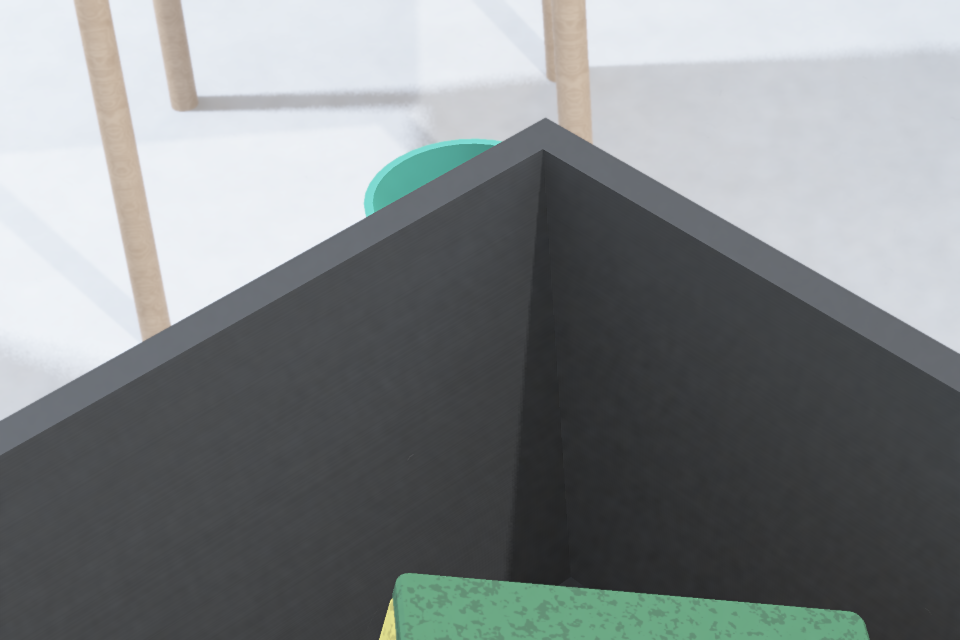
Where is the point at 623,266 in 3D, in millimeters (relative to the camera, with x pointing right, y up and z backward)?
(40, 15, -673)

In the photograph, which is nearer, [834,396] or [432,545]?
[834,396]

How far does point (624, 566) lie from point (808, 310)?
160 mm

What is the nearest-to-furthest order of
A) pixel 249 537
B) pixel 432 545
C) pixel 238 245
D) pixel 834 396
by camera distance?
pixel 834 396
pixel 249 537
pixel 432 545
pixel 238 245

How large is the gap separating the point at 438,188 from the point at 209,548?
4.57 inches

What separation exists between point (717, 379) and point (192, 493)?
0.145 m

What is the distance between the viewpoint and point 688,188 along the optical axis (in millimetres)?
2281

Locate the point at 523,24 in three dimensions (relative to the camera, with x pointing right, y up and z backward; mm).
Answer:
(45, 307, -2528)

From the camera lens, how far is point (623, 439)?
716 millimetres

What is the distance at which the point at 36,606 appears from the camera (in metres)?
0.623

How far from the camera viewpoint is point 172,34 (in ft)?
7.832

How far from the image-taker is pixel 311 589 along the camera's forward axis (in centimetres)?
69.5

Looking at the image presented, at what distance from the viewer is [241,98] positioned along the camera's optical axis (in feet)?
8.056

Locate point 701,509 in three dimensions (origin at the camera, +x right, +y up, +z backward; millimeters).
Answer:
(64, -55, -700)

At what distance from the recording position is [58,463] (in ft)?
1.987

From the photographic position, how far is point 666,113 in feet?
7.812

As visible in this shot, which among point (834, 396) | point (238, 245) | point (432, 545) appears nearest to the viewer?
point (834, 396)

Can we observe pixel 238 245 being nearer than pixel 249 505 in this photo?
No

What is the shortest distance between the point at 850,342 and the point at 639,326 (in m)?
0.087

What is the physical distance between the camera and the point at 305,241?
225.8 centimetres

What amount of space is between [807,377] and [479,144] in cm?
21.8

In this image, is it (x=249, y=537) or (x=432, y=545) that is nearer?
(x=249, y=537)

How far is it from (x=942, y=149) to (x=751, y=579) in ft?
5.449
